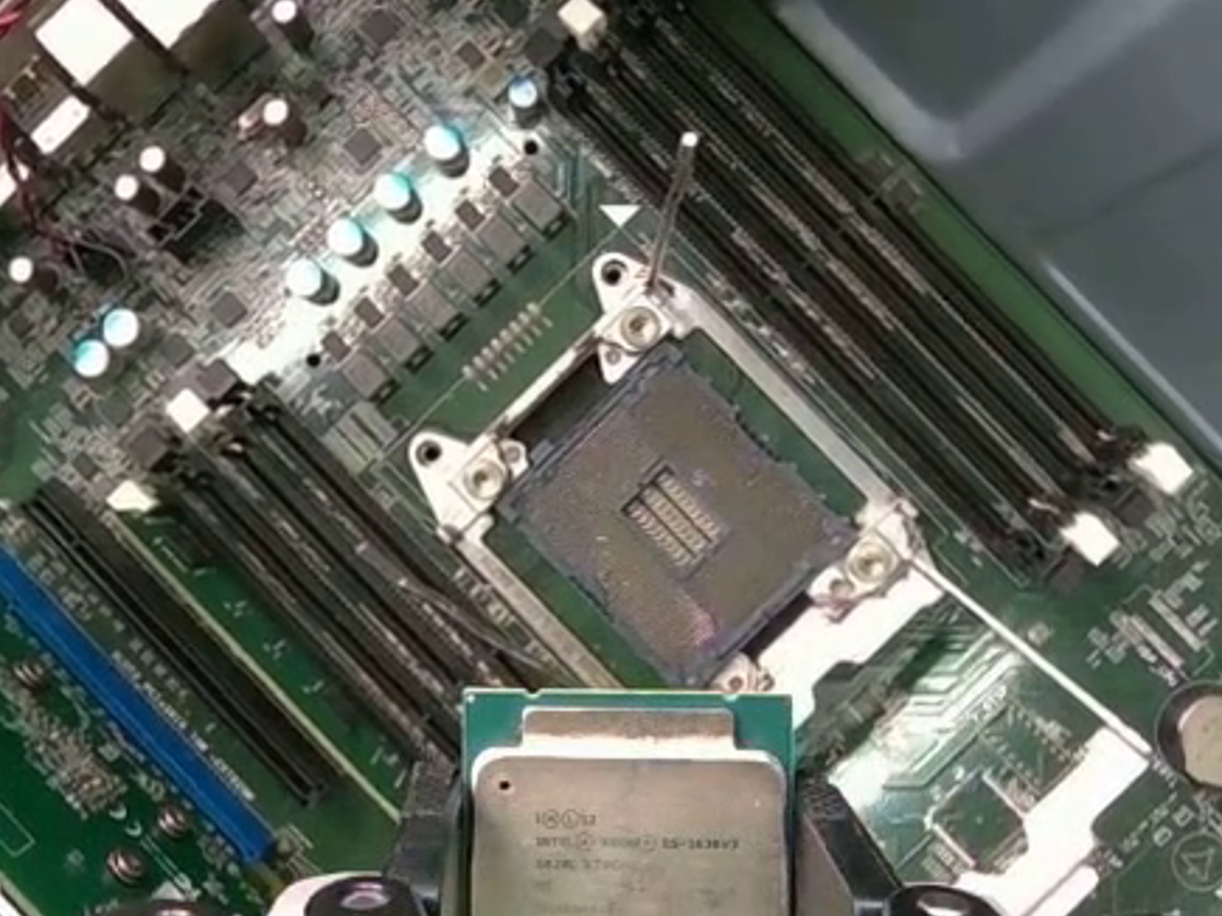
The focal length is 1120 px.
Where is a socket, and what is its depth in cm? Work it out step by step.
Location: (675, 518)
Opposite edges: (589, 596), (746, 424)
Size in pixels = √((746 - 589)² + (596 - 424)²) = 233 px
True size ≈ 5.0 cm
Depth = focal length × true size / size in pixels = 1120 × 5.0 / 233 = 24.0 cm
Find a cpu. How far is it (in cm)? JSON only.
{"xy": [627, 889], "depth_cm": 15.2}
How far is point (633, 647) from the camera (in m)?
0.241
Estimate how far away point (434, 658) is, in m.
0.242
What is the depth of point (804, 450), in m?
0.242
